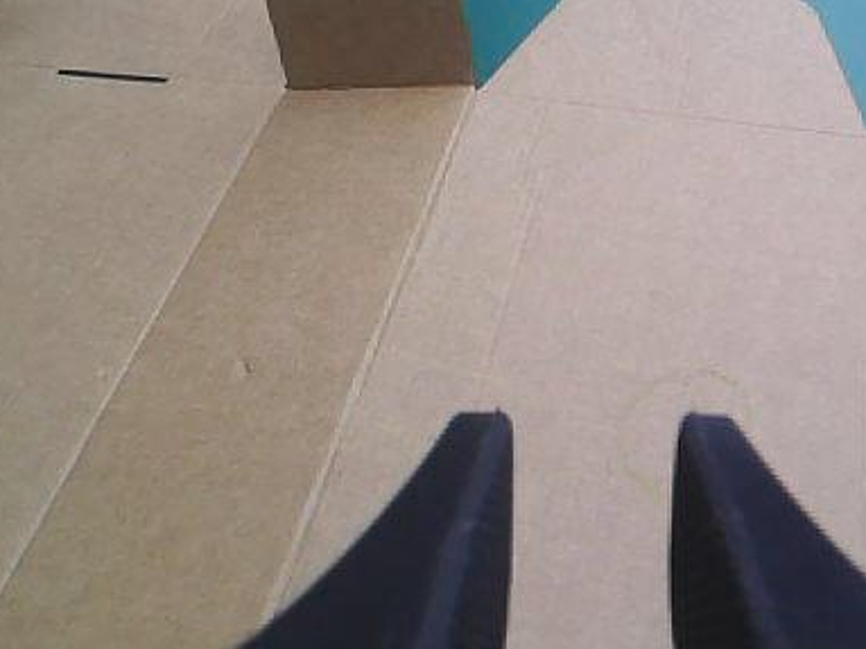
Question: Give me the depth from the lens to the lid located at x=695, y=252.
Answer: roughly 45.5 cm

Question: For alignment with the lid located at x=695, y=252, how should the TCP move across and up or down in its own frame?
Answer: right: 4.5 cm and down: 10.8 cm

